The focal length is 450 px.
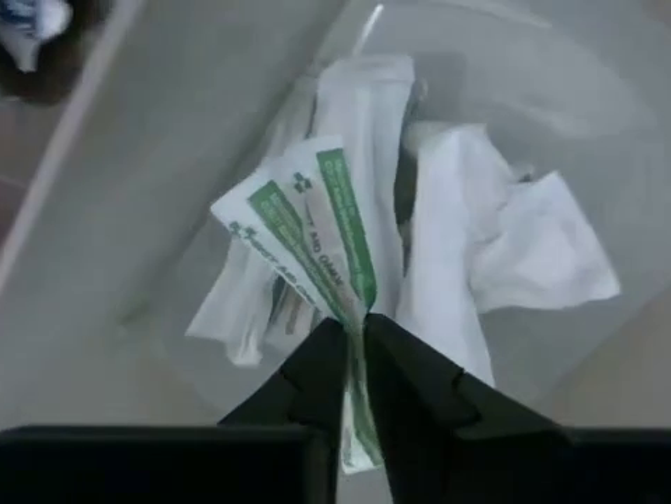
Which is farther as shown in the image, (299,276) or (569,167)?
(569,167)

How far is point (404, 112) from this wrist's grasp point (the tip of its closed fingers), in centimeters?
5.6

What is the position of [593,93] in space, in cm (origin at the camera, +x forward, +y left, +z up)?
(12.5, -6.8, 4.2)

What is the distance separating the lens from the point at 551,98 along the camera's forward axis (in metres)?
0.127

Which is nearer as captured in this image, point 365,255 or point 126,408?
point 365,255

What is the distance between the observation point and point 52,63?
0.467ft

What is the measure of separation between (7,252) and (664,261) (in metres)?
0.160

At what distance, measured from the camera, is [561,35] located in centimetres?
12.2

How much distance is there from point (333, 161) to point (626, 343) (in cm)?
11.0

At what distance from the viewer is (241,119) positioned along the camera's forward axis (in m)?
0.120

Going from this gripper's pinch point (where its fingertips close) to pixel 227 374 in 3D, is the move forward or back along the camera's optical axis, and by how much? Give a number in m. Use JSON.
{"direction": "forward", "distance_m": 0.054}

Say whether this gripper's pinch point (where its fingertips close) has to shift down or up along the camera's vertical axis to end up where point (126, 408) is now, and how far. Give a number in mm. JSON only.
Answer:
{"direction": "down", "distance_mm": 32}

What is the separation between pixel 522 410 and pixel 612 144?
0.311 feet

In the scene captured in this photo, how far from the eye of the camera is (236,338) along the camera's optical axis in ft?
0.427

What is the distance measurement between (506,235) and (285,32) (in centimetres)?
7.3

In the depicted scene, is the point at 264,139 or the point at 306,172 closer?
the point at 306,172

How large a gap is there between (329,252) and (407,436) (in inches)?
1.67

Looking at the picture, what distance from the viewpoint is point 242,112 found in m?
0.118

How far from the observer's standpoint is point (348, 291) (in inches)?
4.07

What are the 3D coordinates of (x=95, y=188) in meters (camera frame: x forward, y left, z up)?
(0.081, 0.044, 0.012)

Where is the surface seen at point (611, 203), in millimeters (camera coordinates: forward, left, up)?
(131, -77, 13)

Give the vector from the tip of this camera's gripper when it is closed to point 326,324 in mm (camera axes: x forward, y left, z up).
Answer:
(-11, 6, 4)

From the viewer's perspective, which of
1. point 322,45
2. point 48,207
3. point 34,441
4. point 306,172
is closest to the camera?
point 34,441

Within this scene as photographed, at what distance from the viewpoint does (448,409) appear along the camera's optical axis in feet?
0.208

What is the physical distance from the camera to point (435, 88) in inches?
5.11

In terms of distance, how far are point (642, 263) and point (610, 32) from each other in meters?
0.064

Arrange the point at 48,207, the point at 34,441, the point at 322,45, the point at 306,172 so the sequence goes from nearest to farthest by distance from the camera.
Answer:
1. the point at 34,441
2. the point at 48,207
3. the point at 306,172
4. the point at 322,45
